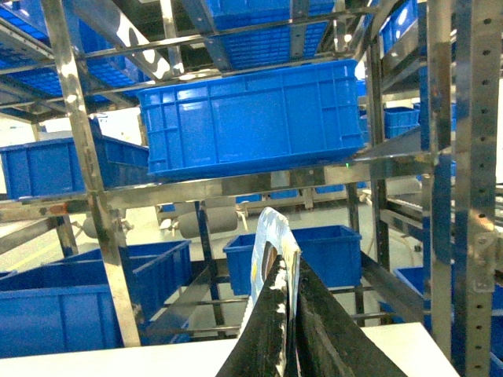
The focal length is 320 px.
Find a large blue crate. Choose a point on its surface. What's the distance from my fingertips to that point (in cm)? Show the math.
Where the fingertips would meet: at (288, 265), depth ≈ 10.0 cm
Large blue crate: at (285, 118), depth ≈ 56.8 cm
Forward = object depth − fingertip depth = 56.8 − 10.0 = 46.8 cm
Right of the fingertips ≈ 3.5 cm
Down from the fingertips ≈ -15.9 cm
Distance = √(forward² + right² + down²) = √(46.8² + 3.5² + (-15.9)²) = 49.6 cm
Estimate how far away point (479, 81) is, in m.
0.552
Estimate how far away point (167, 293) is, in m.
1.074
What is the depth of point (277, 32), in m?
0.854
